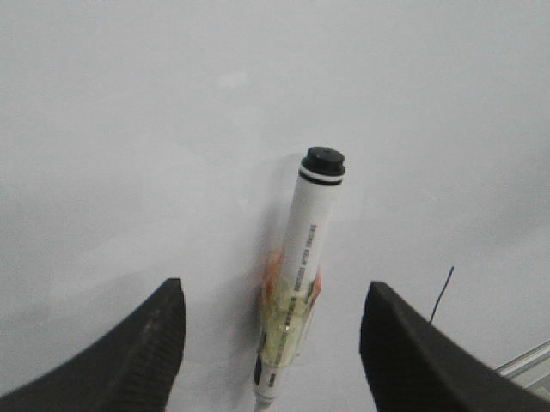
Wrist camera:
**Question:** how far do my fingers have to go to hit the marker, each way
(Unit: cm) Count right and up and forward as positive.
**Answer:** [0.5, -2.7, 3.5]

